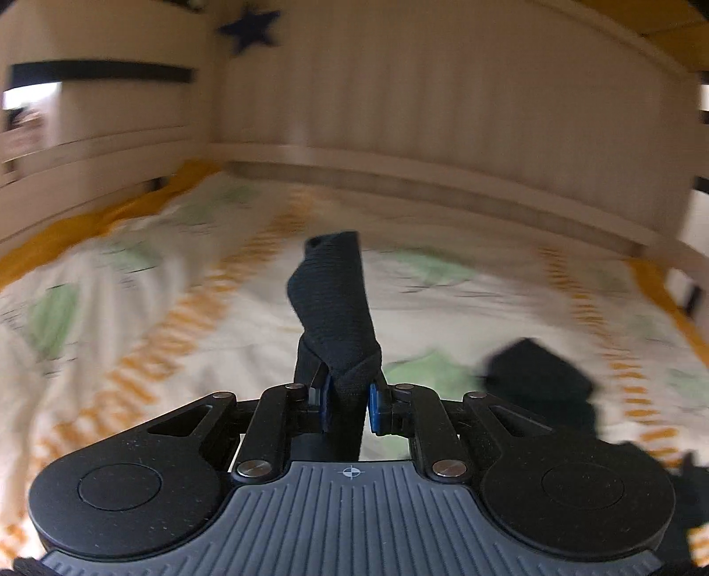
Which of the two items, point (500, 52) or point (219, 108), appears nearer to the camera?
point (500, 52)

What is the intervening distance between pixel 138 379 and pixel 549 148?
4.277 ft

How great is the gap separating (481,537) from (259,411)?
0.066m

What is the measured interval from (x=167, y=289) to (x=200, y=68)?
894mm

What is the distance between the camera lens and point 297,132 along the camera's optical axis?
1.077 meters

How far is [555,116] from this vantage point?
852 mm

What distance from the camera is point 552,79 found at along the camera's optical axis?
789 millimetres

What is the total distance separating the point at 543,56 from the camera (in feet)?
2.485

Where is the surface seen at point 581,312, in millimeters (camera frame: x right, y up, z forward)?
(618, -44, 719)

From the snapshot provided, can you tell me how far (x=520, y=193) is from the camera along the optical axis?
985mm

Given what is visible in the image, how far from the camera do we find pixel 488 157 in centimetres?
98.6

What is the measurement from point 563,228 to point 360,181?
778mm

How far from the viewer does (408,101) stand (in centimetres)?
95.8

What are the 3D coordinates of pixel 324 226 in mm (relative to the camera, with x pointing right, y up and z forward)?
(-79, 216, 1007)

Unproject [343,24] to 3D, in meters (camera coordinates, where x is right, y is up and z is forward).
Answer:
(-0.021, 0.939, 0.851)

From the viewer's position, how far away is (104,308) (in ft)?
1.528

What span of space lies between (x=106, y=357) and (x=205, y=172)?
83.4 cm

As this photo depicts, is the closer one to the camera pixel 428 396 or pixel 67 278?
pixel 428 396

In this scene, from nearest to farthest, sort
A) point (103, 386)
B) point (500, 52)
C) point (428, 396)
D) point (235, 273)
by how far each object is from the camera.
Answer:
point (428, 396), point (103, 386), point (235, 273), point (500, 52)

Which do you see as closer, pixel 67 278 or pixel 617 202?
pixel 67 278

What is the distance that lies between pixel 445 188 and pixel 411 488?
113.6 centimetres

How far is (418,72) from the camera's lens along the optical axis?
899 millimetres

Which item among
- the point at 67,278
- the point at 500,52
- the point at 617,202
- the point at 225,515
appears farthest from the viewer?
the point at 617,202
